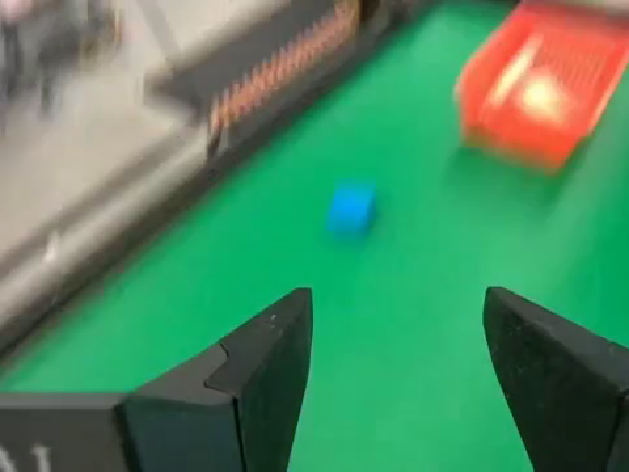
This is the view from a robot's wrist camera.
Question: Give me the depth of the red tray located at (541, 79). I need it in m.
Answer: 0.355m, roughly.

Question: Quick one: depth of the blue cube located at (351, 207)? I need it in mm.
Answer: 320mm or so.

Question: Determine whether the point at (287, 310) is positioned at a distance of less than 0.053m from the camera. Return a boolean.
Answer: false

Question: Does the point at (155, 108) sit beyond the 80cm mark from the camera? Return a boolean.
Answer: true

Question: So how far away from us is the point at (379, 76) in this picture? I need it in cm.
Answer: Estimated at 43.6cm.

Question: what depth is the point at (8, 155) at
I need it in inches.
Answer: About 70.0in.

